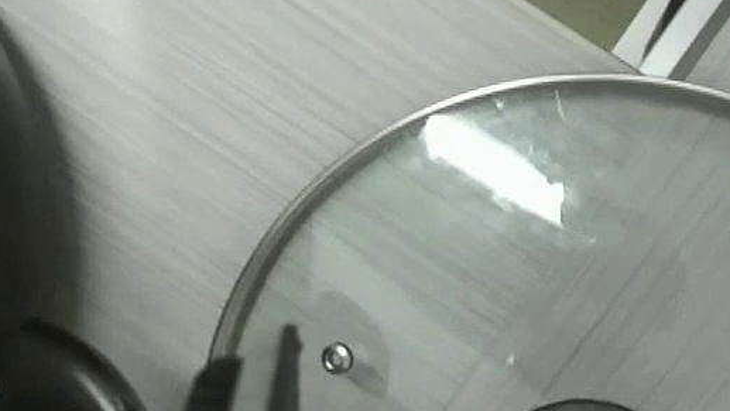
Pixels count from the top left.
**Question:** What's the distance between the lid near (664, 246) and the point at (366, 14)? Report lengths in meters. Roughly is fine.
**Answer:** 0.11 meters.

**Question:** Estimate the distance between the camera and the lid near (664, 246). Report lengths in meters. Roughly is fine.
**Answer:** 0.31 meters.

**Question:** distance camera the point at (252, 133)
Report lengths in meters. Roughly is fine.
**Answer:** 0.33 meters.

**Question:** Need depth of the point at (437, 298) from the camera. Report lengths in meters. Roughly is fine.
**Answer:** 0.33 meters.

**Question:** What's the depth of the point at (449, 154) in this frame? Report lengths in meters. Roughly is fine.
**Answer:** 0.32 meters.

**Question:** Depth of the point at (366, 14) from the viewer? Report lengths in meters. Roughly is fine.
**Answer:** 0.32 meters.

**Question:** Please report the distance between the lens and the point at (122, 149). Report lengths in meters. Roughly is fine.
**Answer:** 0.34 meters.

